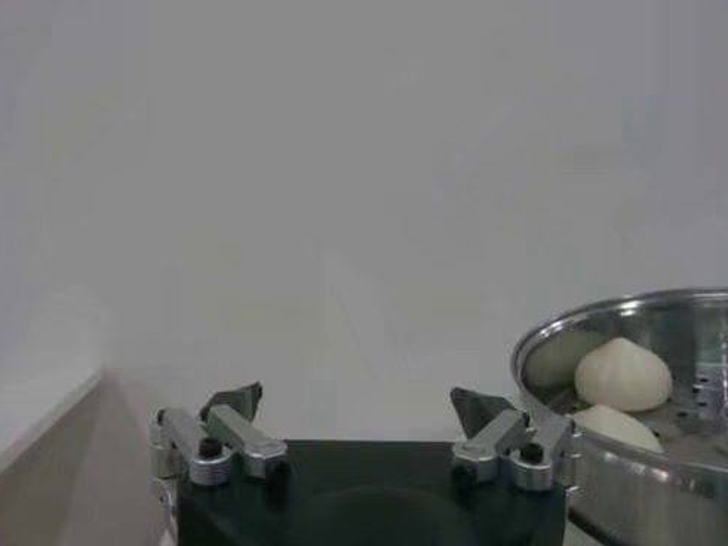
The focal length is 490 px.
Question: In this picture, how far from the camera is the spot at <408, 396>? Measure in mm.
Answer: Approximately 687 mm

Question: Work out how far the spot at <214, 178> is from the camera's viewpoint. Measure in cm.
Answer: Approximately 61.0 cm

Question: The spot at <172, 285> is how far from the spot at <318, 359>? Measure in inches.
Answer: Approximately 8.6 in

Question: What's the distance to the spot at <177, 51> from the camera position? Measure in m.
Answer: Approximately 0.578 m

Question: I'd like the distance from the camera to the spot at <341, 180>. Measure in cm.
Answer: Approximately 62.1 cm

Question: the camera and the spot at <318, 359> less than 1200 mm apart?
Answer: Yes

